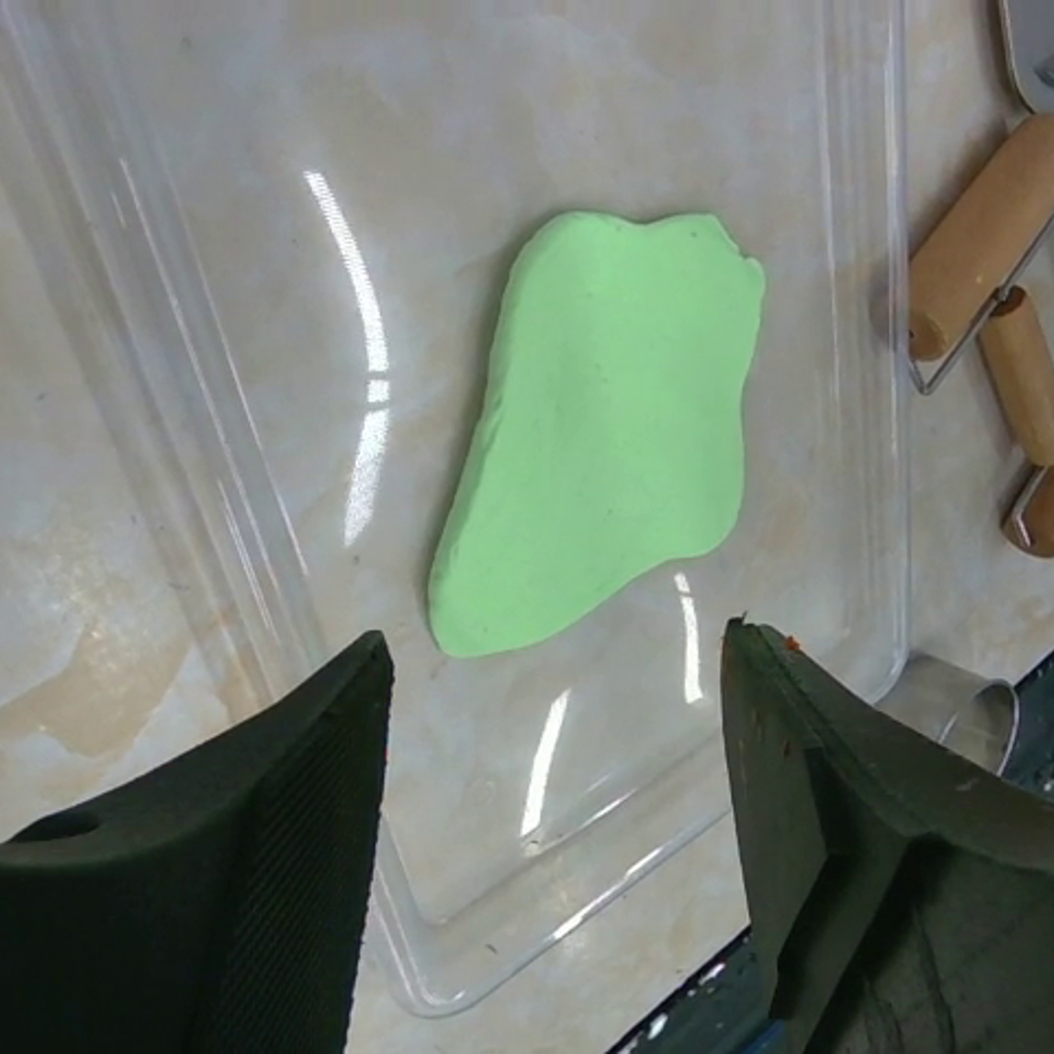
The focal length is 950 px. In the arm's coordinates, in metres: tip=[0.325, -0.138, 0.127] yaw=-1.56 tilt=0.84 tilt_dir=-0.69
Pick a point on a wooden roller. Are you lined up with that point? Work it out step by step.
Wooden roller: pixel (965, 262)
Spot straight below the gripper: (307, 509)
Offset right in the image ≈ 0.238 m
Offset up in the image ≈ 0.061 m
Image right, in the arm's axes = (cos(yaw), sin(yaw)) = (cos(-1.56), sin(-1.56)) = (0.011, -1.000)
Image up, in the arm's axes = (-sin(yaw), cos(yaw)) = (1.000, 0.011)
Move = offset right × image right + offset up × image up = 0.238 × (0.011, -1.000) + 0.061 × (1.000, 0.011) = (0.064, -0.237) m
Goal = tip + move = (0.325, -0.138) + (0.064, -0.237) = (0.389, -0.375) m
Length of the move = √(0.064² + (-0.237)²) = 0.245 m
Lined up (within 0.02 m)? 0.245 ≥ 0.02, so no
